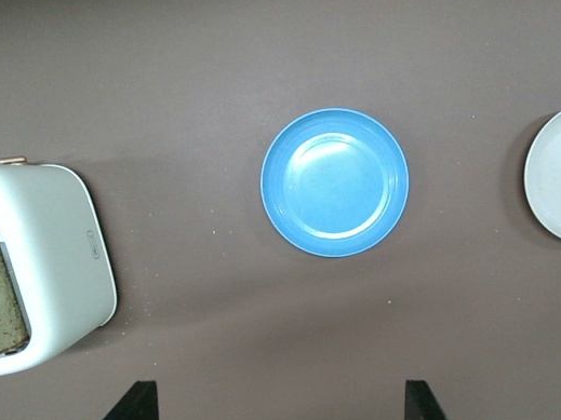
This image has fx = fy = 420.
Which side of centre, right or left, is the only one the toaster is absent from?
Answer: Right
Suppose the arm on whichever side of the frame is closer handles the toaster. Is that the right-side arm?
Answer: No
